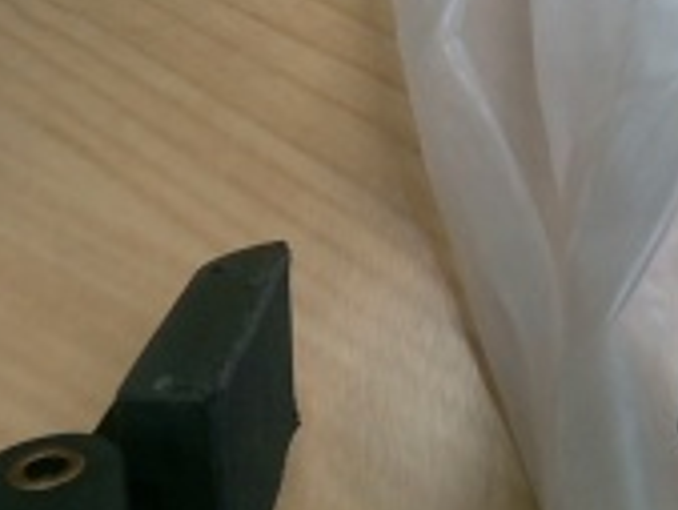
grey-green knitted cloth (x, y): Grey-green knitted cloth not found
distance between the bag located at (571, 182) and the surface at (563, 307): 1.8 centimetres
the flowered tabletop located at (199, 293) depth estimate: Flowered tabletop not visible
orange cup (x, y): Not visible
